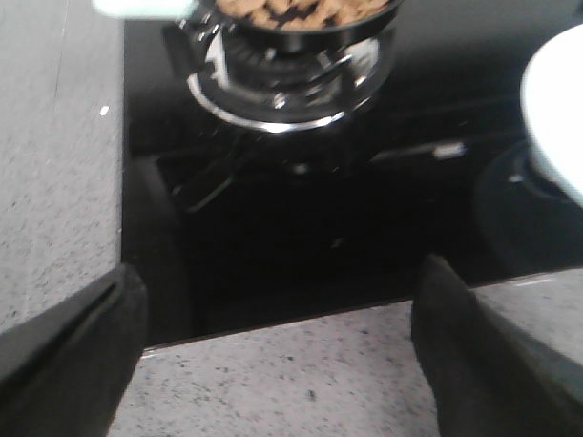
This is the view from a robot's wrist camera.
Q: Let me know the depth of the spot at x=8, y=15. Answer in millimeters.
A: 486
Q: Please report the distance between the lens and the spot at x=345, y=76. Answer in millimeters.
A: 348
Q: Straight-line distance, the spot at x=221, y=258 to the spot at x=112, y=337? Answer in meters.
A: 0.22
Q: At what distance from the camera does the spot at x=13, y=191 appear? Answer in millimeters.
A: 357
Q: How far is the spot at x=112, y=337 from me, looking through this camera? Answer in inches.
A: 4
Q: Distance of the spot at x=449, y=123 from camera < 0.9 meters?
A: Yes.
